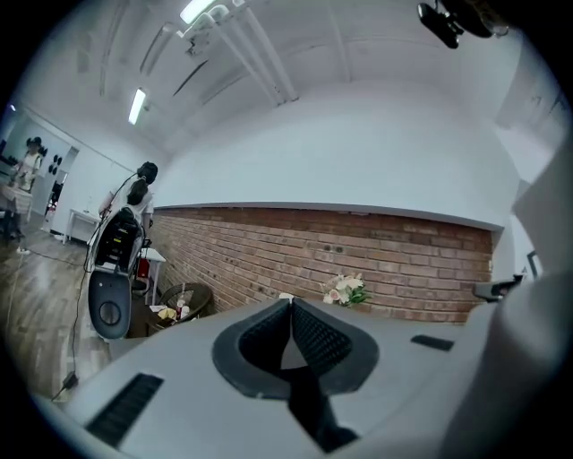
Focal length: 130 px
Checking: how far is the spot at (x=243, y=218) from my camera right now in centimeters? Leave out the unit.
113.7

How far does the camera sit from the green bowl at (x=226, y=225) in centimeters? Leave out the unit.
not in view

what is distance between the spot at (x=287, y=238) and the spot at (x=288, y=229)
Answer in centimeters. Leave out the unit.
7.0

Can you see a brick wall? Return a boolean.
true

